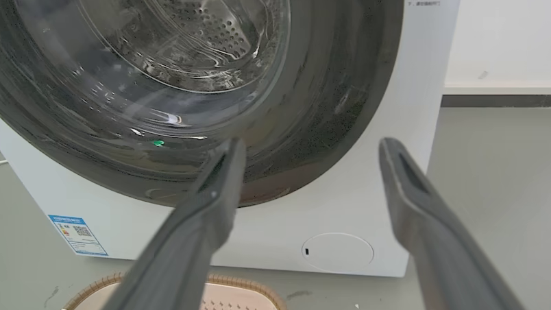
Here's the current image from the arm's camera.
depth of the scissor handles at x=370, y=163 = not in the image
more distant: the point at x=410, y=285 or the point at x=5, y=177 = the point at x=5, y=177
farther object (the basket at x=242, y=307 | the point at x=397, y=297) = the point at x=397, y=297
the point at x=332, y=178 z-depth = 455 mm
